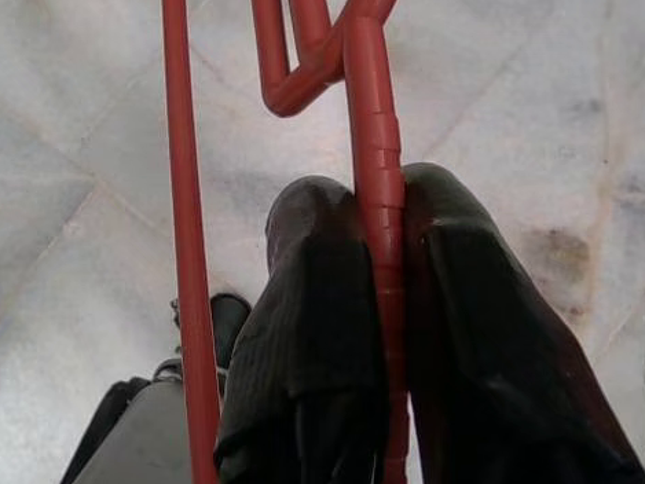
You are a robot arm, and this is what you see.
[request] the depth at point <559, 55> in inches? A rough figure will do. Just the number.
[reply] 28
[request] Which one is less deep in the scene, point <351, 91> or point <440, 142>?
[reply] point <351, 91>
[request] camera to point <132, 123> distance pls
(in inches) A rough figure will do. Just the number.
[reply] 24
